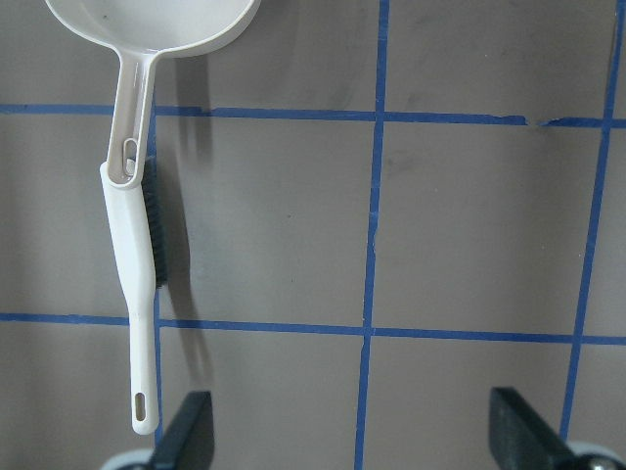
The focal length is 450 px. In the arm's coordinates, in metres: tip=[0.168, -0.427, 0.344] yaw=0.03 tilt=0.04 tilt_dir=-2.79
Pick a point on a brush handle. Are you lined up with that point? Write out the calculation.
Brush handle: pixel (124, 203)
Where the gripper would land: (339, 254)
Error right in the picture ≈ -0.213 m
Error up in the picture ≈ 0.061 m
Picture right, in the arm's axes = (cos(yaw), sin(yaw)) = (cos(0.03), sin(0.03)) = (1.000, 0.030)
Picture up, in the arm's axes = (-sin(yaw), cos(yaw)) = (-0.030, 1.000)
Move = error right × picture right + error up × picture up = -0.213 × (1.000, 0.030) + 0.061 × (-0.030, 1.000) = (-0.215, 0.055) m
New position = tip + move = (0.168, -0.427) + (-0.215, 0.055) = (-0.047, -0.372) m
Length of the move = √((-0.215)² + 0.055²) = 0.222 m
Lined up (within 0.02 m)? 0.222 ≥ 0.02, so no
